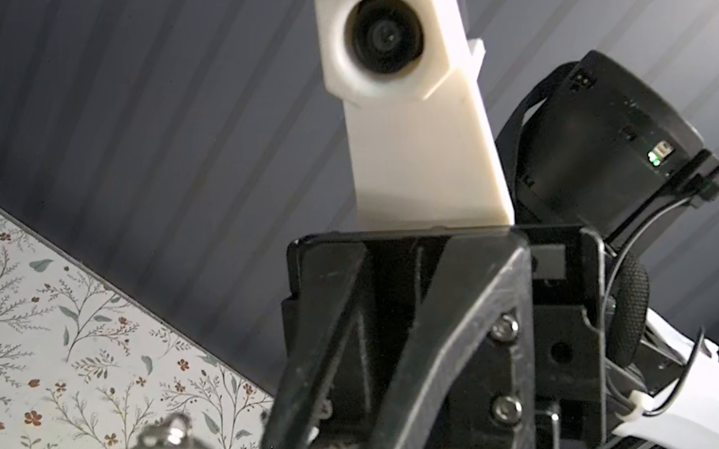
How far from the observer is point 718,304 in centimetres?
68.6

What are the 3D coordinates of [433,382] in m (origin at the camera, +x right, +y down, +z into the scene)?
(0.016, 0.033, 0.119)

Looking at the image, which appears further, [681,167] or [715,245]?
[715,245]

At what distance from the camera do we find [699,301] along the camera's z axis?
686 mm

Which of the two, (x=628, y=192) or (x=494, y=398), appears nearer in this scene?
(x=494, y=398)

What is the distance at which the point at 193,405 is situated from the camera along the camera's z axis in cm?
63.0

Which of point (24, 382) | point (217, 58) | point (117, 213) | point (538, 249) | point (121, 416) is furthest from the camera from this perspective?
point (117, 213)

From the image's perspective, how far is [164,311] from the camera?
29.64 inches

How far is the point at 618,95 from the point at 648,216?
0.05 m

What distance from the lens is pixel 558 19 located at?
577 millimetres

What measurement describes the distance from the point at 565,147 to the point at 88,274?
2.079ft

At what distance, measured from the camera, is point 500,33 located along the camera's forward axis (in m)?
0.58

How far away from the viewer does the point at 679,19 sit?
57.1 centimetres

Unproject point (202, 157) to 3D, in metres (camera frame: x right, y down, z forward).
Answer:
(-0.200, -0.077, 0.660)

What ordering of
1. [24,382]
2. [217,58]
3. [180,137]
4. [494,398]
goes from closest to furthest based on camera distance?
[494,398] < [24,382] < [217,58] < [180,137]

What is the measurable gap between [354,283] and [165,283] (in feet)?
2.12

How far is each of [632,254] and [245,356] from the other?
621 millimetres

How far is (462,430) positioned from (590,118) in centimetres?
13.8

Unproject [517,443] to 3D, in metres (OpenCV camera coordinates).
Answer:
(0.043, 0.057, 0.149)

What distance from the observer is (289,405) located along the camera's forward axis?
0.11 m

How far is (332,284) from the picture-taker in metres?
0.15

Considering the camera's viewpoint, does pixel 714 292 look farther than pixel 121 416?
Yes

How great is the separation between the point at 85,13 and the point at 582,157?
594 millimetres
